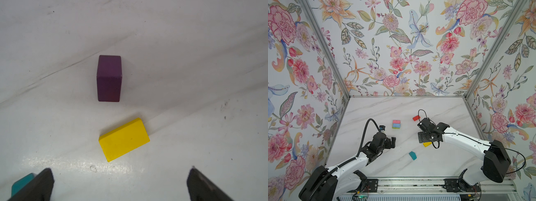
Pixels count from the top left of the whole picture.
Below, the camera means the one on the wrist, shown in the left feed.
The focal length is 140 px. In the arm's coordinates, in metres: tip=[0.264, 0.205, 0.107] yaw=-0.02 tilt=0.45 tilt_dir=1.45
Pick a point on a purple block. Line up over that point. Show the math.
Purple block: pixel (109, 78)
Where the gripper would land: (115, 138)
Error right in the picture: about -0.006 m
Error up in the picture: about 0.069 m
Picture right, in the arm's axes = (cos(yaw), sin(yaw)) = (cos(-0.02), sin(-0.02)) = (1.000, -0.020)
Picture up, in the arm's axes = (-sin(yaw), cos(yaw)) = (0.020, 1.000)
Move = error right * picture right + error up * picture up = -0.006 * (1.000, -0.020) + 0.069 * (0.020, 1.000) = (-0.005, 0.069) m
Target = tip + move = (0.264, 0.205) + (-0.005, 0.069) = (0.259, 0.274) m
Distance to move = sqrt((-0.005)^2 + 0.069^2) = 0.069 m
Lined up before moving (within 0.02 m)? 0.069 >= 0.02, so no
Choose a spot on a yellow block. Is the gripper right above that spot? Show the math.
Yellow block: pixel (124, 139)
Where the gripper would land: (115, 138)
Error right in the picture: about 0.011 m
Error up in the picture: about -0.002 m
Picture right, in the arm's axes = (cos(yaw), sin(yaw)) = (cos(-0.02), sin(-0.02)) = (1.000, -0.020)
Picture up, in the arm's axes = (-sin(yaw), cos(yaw)) = (0.020, 1.000)
Move = error right * picture right + error up * picture up = 0.011 * (1.000, -0.020) + (-0.002) * (0.020, 1.000) = (0.011, -0.002) m
Target = tip + move = (0.264, 0.205) + (0.011, -0.002) = (0.275, 0.203) m
Distance to move = sqrt(0.011^2 + (-0.002)^2) = 0.011 m
Lined up (within 0.02 m)? 0.011 < 0.02, so yes
